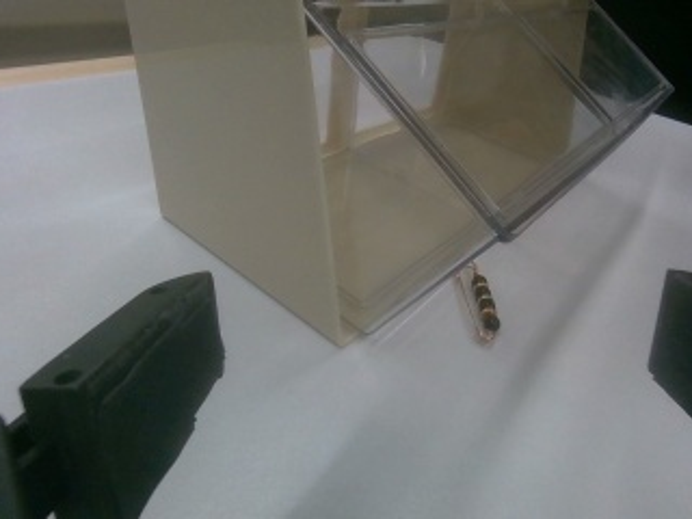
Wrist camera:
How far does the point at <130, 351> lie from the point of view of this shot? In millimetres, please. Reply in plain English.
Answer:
Roughly 68 mm.
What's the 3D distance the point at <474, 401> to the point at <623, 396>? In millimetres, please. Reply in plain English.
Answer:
Straight line: 66 mm.
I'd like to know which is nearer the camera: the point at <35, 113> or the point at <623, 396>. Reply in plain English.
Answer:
The point at <623, 396>.
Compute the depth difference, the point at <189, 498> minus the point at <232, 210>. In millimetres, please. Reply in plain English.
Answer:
Estimated -63 mm.
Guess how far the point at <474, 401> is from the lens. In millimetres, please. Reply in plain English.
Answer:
176 mm from the camera.
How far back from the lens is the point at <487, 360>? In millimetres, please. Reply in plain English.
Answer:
The camera is 194 mm from the point at <487, 360>.
